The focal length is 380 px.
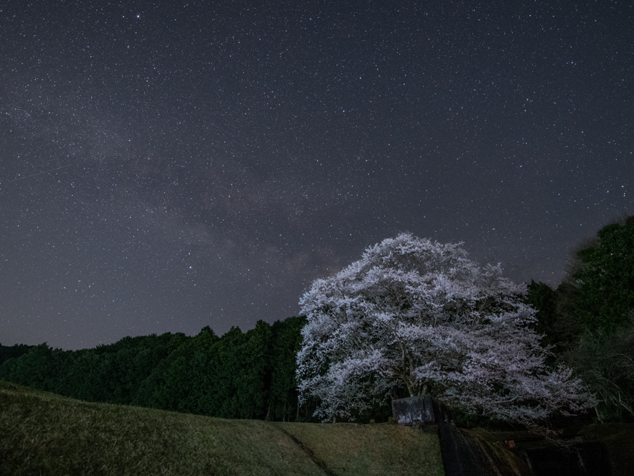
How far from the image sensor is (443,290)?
17427 millimetres

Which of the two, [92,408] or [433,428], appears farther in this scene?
[433,428]

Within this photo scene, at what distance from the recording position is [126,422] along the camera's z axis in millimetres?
7820

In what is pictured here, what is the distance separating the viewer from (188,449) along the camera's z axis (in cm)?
832

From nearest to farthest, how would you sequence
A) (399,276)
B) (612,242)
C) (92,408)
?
(92,408), (399,276), (612,242)

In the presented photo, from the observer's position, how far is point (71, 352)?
214 ft

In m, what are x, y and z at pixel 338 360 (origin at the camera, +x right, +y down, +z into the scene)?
(1.09, 6.44, 19.85)

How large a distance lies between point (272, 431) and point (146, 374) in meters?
43.0

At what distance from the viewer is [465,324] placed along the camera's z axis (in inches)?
811

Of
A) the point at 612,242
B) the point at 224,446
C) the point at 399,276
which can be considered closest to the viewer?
the point at 224,446

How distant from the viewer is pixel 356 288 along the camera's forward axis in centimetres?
1879

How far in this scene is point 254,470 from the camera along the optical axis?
9.18 metres

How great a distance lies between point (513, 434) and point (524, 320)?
53.4 feet

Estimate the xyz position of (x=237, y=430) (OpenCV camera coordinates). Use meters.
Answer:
(-2.44, 5.91, 11.53)

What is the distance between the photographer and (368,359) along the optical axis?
55.0ft

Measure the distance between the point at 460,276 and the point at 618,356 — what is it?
14767mm

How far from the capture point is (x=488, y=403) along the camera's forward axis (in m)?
18.2

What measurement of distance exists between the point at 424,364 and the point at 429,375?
1.38 metres

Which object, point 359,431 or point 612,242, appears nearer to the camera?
point 359,431

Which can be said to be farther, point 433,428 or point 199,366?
point 199,366

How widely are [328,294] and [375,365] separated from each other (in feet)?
14.2

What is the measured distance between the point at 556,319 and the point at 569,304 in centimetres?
209

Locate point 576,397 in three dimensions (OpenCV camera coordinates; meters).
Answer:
(12.72, 7.86, 19.05)
